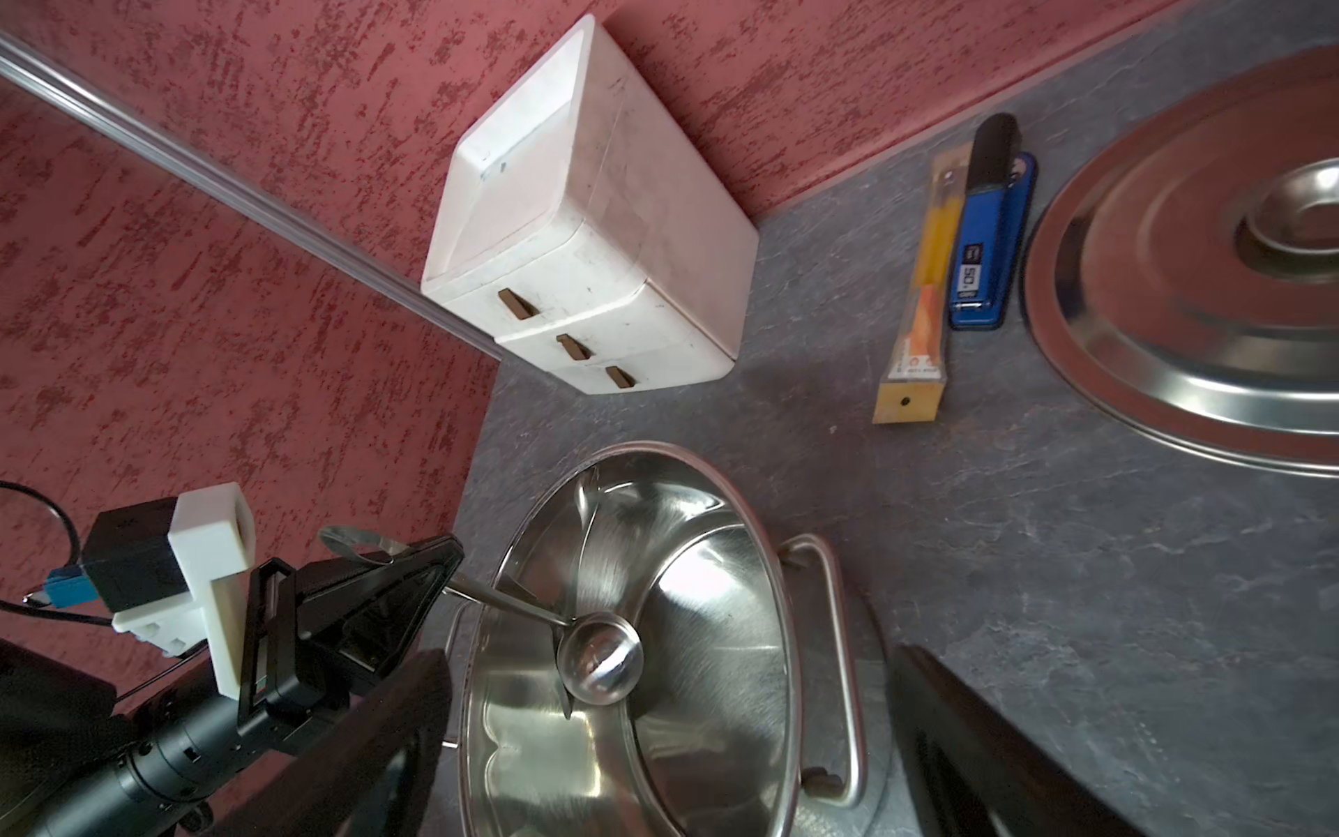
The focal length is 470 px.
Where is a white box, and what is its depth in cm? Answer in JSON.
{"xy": [588, 210], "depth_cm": 37.3}
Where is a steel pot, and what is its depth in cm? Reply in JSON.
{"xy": [644, 538], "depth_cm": 43.5}
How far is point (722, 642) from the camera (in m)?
0.409
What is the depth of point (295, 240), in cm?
73.1
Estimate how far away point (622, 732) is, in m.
0.410
